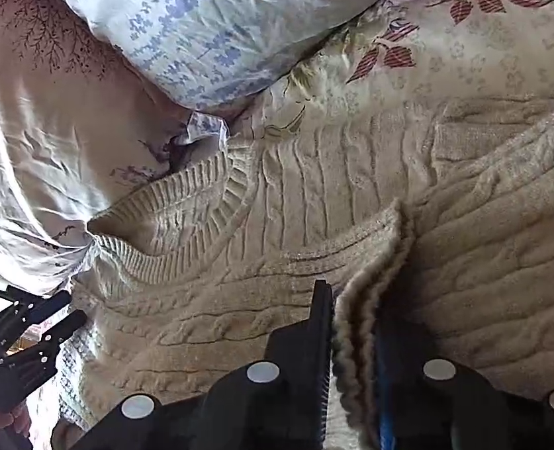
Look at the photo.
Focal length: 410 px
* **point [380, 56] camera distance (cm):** 17.5
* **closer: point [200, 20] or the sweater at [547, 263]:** sweater at [547, 263]
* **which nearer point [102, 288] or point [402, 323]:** point [402, 323]
